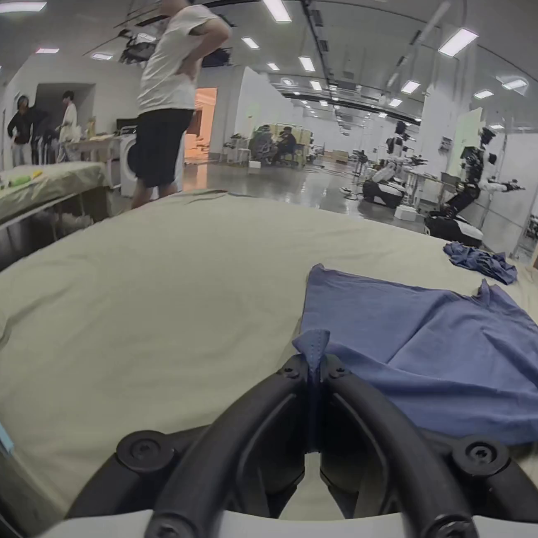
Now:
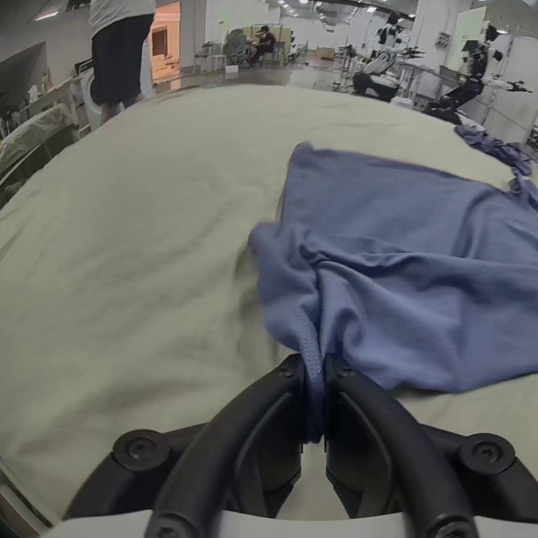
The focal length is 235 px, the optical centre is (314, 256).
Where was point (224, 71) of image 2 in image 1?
[248, 165]
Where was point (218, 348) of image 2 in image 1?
hidden
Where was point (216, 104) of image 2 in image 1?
[241, 219]
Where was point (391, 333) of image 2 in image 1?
hidden
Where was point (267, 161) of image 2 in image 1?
[280, 293]
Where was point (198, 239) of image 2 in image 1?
[229, 351]
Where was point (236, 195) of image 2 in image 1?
[256, 321]
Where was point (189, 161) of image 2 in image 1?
[220, 281]
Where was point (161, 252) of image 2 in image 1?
[201, 355]
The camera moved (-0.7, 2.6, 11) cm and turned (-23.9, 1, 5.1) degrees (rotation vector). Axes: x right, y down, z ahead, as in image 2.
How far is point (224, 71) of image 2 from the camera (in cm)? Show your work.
In image 1: (248, 165)
Lens distortion: too large to triangulate
Depth by eye ≈ 416.2 cm
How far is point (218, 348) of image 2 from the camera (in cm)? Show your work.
In image 1: hidden, so can't triangulate
Depth by eye ≈ 13.5 cm
